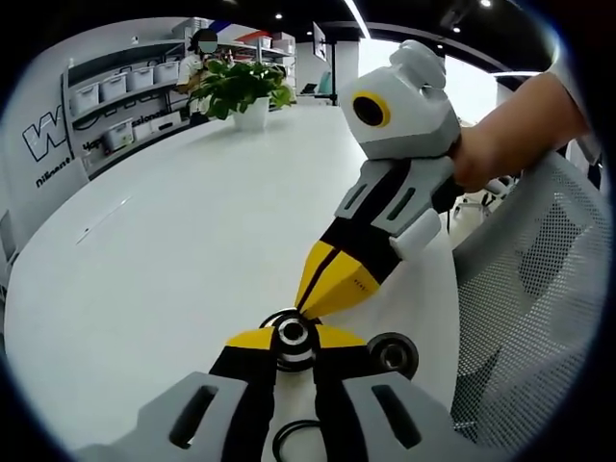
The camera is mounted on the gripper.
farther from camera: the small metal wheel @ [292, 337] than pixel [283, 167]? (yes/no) No
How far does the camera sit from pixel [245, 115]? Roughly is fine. ~63 cm
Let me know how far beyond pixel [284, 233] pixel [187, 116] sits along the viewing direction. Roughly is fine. ~178 cm
